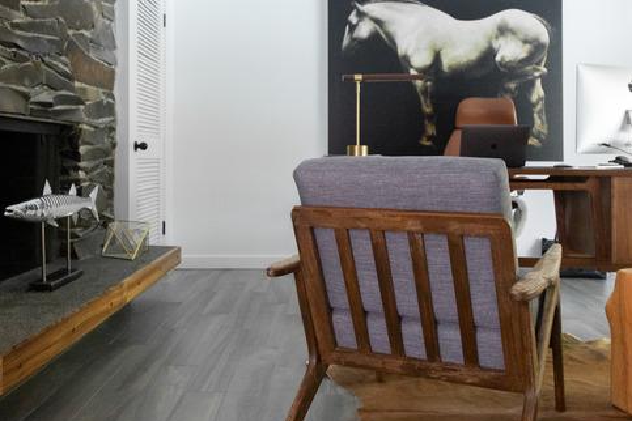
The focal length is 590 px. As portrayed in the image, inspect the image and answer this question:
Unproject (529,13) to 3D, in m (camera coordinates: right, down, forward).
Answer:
(1.73, -1.59, 4.59)

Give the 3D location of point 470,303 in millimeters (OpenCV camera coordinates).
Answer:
(394, 237, 1499)

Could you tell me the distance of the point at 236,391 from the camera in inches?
89.6

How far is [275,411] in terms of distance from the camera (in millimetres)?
2095

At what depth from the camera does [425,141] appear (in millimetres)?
4695

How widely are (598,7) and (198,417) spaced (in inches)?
174

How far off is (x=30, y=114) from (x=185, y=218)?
7.70 feet

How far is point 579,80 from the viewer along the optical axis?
273cm

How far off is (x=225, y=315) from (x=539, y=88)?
3.04 m

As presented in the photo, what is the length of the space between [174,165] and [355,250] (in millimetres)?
3606

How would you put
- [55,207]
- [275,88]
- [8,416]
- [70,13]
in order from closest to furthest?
[8,416] → [55,207] → [70,13] → [275,88]

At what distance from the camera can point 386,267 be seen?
1.58 meters

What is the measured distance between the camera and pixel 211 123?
4.93 metres

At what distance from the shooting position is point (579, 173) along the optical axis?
262cm

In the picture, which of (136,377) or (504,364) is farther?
(136,377)

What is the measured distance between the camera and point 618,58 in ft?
15.2

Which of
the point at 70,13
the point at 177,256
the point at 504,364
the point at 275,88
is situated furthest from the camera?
the point at 275,88

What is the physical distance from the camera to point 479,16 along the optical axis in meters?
4.62

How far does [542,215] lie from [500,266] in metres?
3.61

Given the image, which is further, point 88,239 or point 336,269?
point 88,239

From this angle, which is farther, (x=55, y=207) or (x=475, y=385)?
(x=55, y=207)

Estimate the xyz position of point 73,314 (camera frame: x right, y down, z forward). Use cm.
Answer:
(-84, 36, 218)

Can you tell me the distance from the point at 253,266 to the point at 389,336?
3393 mm
